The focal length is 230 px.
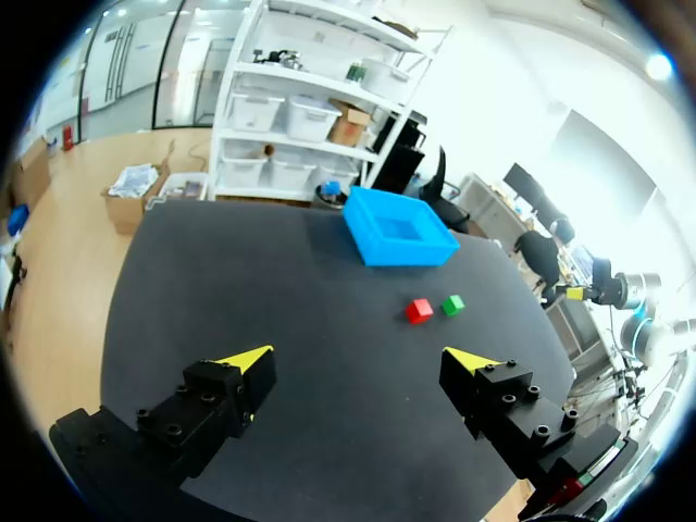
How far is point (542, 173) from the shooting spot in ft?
7.39

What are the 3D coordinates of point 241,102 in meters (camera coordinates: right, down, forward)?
(-0.618, -0.872, 0.877)

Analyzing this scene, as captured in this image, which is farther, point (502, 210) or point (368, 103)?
point (502, 210)

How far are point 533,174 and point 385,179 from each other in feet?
7.90

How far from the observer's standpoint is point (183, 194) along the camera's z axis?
1.09 meters

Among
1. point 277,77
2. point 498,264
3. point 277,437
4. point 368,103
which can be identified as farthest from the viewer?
point 368,103

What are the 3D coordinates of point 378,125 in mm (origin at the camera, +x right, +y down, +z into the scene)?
(178, -1187, 1675)

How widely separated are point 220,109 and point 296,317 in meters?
1.29

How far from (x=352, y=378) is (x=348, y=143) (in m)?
1.44

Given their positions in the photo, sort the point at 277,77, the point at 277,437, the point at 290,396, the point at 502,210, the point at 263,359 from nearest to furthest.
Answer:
the point at 263,359 < the point at 277,437 < the point at 290,396 < the point at 277,77 < the point at 502,210

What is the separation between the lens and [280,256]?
356mm

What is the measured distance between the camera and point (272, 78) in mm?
1136

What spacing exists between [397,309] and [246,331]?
0.24 metres

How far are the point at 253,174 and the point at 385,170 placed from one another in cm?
101.8

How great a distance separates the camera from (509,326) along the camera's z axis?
1.634 ft

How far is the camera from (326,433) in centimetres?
20.7

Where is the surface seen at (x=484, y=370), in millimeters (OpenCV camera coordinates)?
(42, 35, 63)

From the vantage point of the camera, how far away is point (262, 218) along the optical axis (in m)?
0.40

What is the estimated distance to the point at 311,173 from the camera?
150.7 cm

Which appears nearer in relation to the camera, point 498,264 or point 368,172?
point 498,264

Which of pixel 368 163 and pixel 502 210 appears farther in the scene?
pixel 502 210

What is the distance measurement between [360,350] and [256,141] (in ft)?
4.77

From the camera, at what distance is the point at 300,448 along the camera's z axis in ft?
0.60
